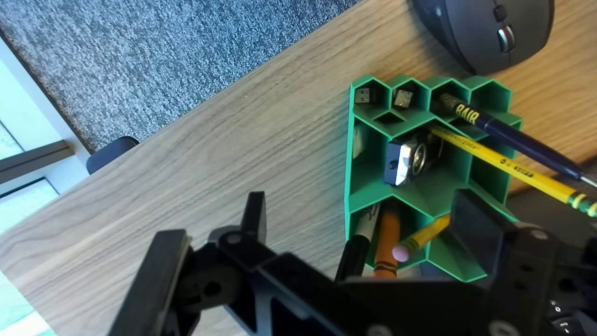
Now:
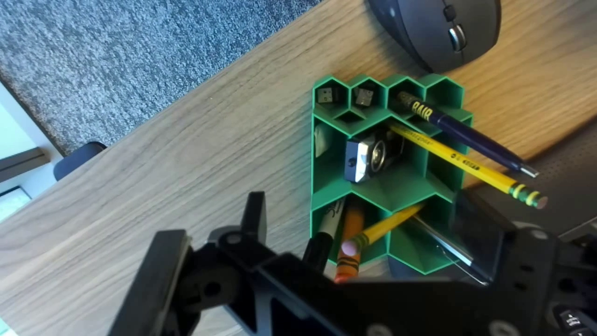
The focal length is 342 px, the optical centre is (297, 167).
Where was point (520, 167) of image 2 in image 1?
[580, 176]
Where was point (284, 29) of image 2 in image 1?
[322, 27]
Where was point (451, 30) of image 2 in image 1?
[500, 30]
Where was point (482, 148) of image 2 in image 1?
[533, 153]
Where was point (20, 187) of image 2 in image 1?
[45, 179]
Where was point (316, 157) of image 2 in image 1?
[353, 157]
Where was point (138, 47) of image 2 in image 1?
[163, 44]
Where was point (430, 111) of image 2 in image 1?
[476, 114]
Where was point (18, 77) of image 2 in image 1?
[47, 71]
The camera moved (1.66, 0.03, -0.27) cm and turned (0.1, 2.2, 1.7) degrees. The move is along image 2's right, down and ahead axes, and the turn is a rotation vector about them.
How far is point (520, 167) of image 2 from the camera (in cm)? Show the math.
Match in image 1: (580, 176)
Lens distortion: small
With the camera's turn undone = (580, 176) rotated by (-0.1, -2.2, -1.7) degrees = (559, 168)
Disparity in x = 559 - 520 = 39 px
Pixels from centre = 559 - 297 = 262 px
Depth = (focal length × move right - pixels from centre × move ahead) / disparity = (342 × 1.66 - 262 × (-0.27)) / 39 = (567.72 - (-70.74)) / 39 = 638.46 / 39 = 16.4 cm
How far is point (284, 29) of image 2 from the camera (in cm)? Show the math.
Match in image 1: (322, 27)
Lens distortion: small
With the camera's turn undone = (322, 27) rotated by (-0.1, -2.2, -1.7) degrees = (305, 27)
Disparity in x = 305 - 284 = 21 px
Pixels from centre = 305 - 297 = 8 px
Depth = (focal length × move right - pixels from centre × move ahead) / disparity = (342 × 1.66 - 8 × (-0.27)) / 21 = (567.72 - (-2.16)) / 21 = 569.88 / 21 = 27.1 cm
